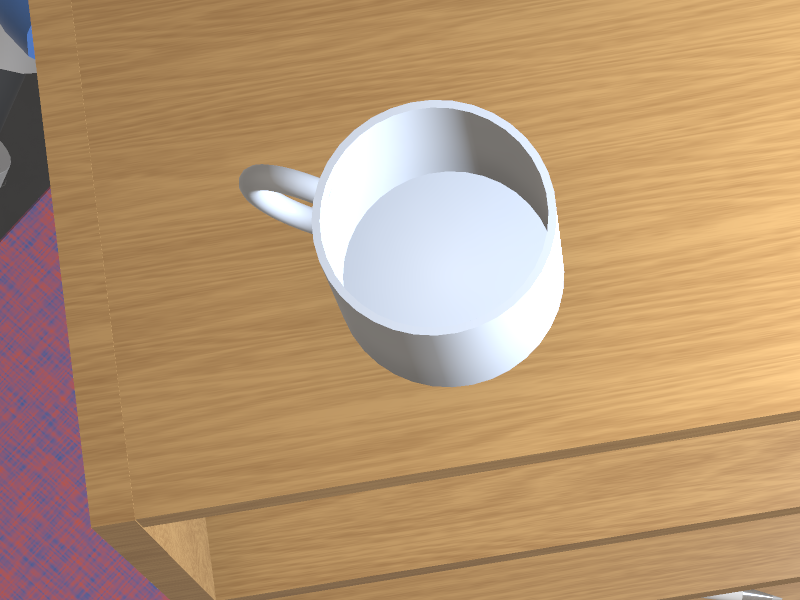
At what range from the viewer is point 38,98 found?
2792 millimetres

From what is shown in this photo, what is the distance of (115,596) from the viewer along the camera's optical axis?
173.1 centimetres

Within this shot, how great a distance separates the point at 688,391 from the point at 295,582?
275mm

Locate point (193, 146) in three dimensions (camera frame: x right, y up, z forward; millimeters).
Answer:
(-83, 62, 1127)

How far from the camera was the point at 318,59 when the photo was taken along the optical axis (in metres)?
1.132

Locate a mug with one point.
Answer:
[431,239]

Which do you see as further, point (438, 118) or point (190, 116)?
point (190, 116)

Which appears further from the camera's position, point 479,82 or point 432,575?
point 432,575

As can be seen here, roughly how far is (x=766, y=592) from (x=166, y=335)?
0.670 meters

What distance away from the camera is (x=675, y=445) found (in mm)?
1287

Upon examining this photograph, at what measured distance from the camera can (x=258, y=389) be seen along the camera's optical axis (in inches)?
43.26

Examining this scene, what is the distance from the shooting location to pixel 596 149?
1.112 meters

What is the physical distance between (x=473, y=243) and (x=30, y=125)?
5.695 feet

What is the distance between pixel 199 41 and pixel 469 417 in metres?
0.192

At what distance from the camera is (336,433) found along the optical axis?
109.1 centimetres

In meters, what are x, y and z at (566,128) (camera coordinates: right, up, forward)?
(0.066, 0.068, 1.115)

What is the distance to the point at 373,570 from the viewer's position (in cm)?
128.5

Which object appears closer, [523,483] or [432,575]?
[523,483]
